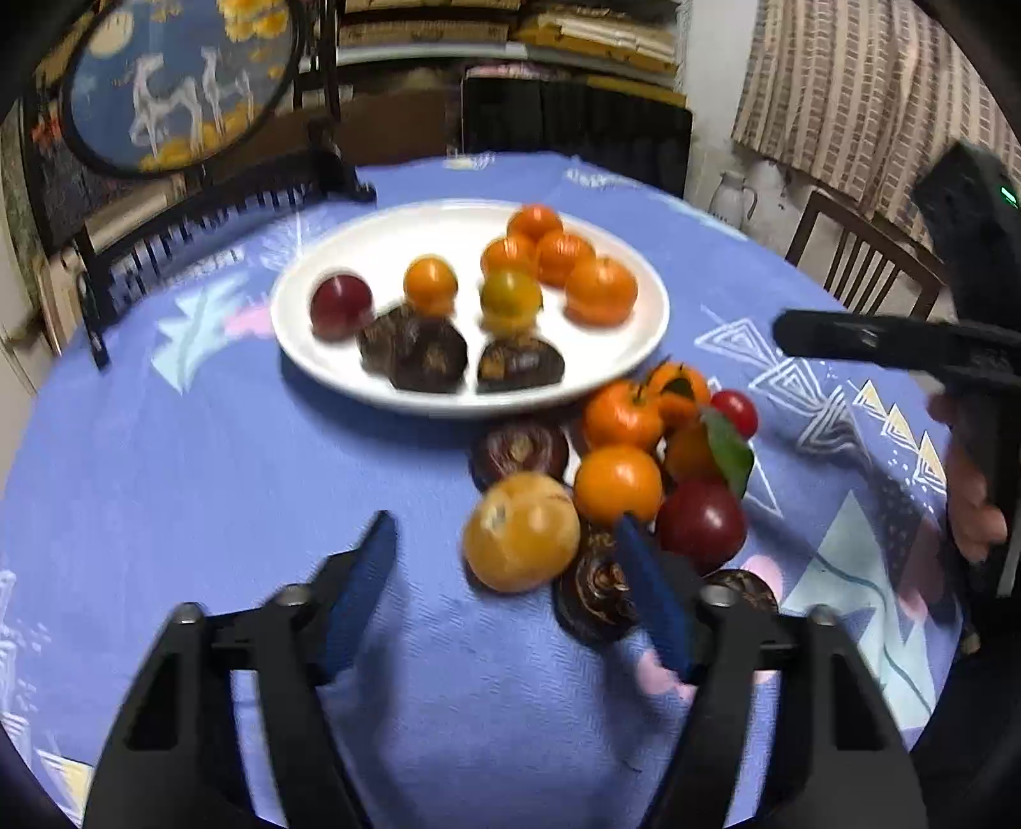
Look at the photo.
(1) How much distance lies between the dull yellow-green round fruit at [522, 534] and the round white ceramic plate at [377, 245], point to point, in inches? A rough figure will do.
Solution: approx 11 in
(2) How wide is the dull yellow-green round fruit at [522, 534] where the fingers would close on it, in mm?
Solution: It measures about 41 mm.
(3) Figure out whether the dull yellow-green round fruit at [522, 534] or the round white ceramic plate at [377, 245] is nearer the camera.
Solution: I'd say the dull yellow-green round fruit.
